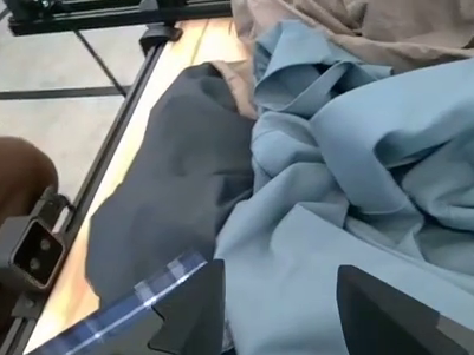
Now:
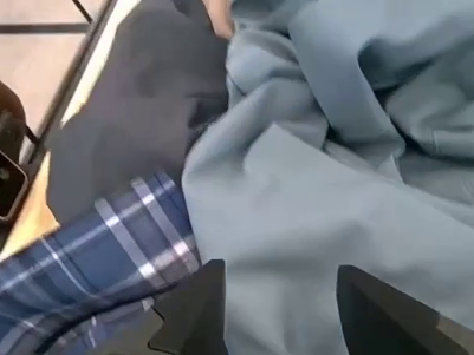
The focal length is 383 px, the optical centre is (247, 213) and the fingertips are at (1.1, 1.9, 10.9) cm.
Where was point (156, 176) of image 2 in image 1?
[191, 258]
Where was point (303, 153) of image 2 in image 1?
[326, 232]
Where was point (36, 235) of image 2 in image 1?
[72, 305]
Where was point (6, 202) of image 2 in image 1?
[46, 271]
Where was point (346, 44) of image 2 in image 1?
[362, 138]
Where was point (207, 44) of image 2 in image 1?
[232, 123]
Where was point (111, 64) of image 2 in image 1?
[145, 148]
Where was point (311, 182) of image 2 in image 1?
[335, 262]
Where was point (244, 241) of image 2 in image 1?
[273, 321]
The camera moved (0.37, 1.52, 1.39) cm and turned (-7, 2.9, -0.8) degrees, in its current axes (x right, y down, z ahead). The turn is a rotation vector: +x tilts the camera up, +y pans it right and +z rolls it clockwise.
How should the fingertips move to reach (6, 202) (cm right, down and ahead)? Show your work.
Match in image 1: (46, 271)
Lens distortion: small
With the camera's turn undone = (46, 271) rotated by (7, -2.9, 0.8) degrees = (22, 222)
Parallax in y = 222 - 202 = 20 px
Pixels from centre = 222 - 213 = 9 px
Depth = (focal length * move down - pixels from centre * move ahead) / parallax = (383 * 1.52 - 9 * 1.39) / 20 = (582.16 - 12.51) / 20 = 569.65 / 20 = 28.5 cm
Right of the camera ≈ -18.1 cm
Down from the camera ≈ -0.8 cm
From the fingertips = (right, down, depth) - fingertips = (-18.1, -0.8, 28.5) - (1.1, 1.9, 10.9) = (-19.2, -2.7, 17.6) cm
If I closed now, would that point be between the fingertips? no
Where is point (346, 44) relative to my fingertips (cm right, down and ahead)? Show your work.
Match in image 1: (362, 138)
Lens distortion: small
With the camera's turn undone = (362, 138) rotated by (7, -2.9, 0.8) degrees = (346, 91)
Parallax in y = 91 - 44 = 47 px
Pixels from centre = 91 - 213 = -122 px
Depth = (focal length * move down - pixels from centre * move ahead) / parallax = (383 * 1.52 - (-122) * 1.39) / 47 = (582.16 - (-169.58)) / 47 = 751.74 / 47 = 16.0 cm
Right of the camera = (x - centre x) * depth / focal length = (346 - 247) * 16.0 / 383 = 4.1 cm
Down from the camera = (y - centre y) * depth / focal length = (44 - 213) * 16.0 / 383 = -7.1 cm
From the fingertips = (right, down, depth) - fingertips = (4.1, -7.1, 16.0) - (1.1, 1.9, 10.9) = (3.0, -9.0, 5.1) cm
If I closed now, would that point be between the fingertips? no
